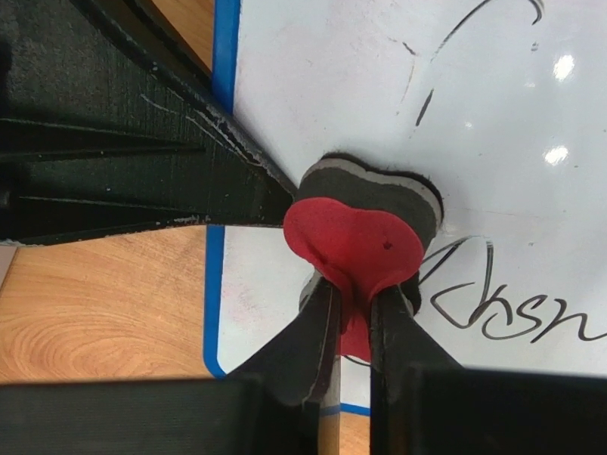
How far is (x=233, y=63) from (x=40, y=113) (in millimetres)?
46

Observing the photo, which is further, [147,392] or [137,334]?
[137,334]

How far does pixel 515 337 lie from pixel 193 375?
0.516 feet

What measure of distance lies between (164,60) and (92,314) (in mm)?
165

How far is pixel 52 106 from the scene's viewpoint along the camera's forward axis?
0.117 m

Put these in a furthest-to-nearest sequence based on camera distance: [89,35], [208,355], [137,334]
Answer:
1. [137,334]
2. [208,355]
3. [89,35]

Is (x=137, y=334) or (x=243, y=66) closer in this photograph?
(x=243, y=66)

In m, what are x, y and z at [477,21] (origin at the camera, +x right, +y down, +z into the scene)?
(0.039, -0.047, 0.107)

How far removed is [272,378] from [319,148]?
0.073 meters

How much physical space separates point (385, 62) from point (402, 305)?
5.8cm

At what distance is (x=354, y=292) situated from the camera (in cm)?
12.7

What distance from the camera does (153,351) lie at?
0.793 feet

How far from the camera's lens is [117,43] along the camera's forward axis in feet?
0.360

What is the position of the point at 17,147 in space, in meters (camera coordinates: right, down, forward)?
(-0.063, -0.018, 0.115)

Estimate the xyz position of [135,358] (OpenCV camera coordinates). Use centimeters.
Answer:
(-8.0, 6.3, 24.2)

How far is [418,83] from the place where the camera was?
0.386ft

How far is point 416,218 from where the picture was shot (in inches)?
4.62

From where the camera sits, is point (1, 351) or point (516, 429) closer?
point (516, 429)

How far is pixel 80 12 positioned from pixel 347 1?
0.056 meters

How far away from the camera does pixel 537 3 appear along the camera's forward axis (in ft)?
0.337

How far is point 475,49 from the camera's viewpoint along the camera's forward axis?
0.364 feet

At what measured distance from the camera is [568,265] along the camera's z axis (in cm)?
14.1

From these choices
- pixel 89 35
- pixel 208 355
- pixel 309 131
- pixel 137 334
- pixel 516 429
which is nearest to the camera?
pixel 516 429
